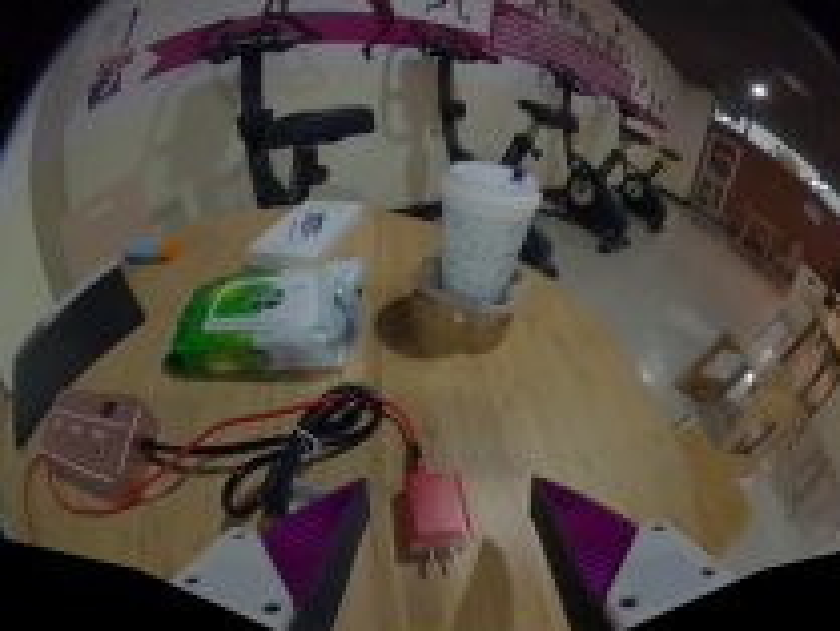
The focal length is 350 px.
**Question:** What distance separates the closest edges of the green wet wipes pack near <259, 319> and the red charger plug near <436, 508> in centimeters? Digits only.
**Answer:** 12

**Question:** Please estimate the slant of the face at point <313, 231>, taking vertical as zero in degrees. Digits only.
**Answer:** 89

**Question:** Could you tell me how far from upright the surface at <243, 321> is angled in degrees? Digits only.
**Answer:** 84

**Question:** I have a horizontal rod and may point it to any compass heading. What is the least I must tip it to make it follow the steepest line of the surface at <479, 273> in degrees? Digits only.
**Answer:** 87

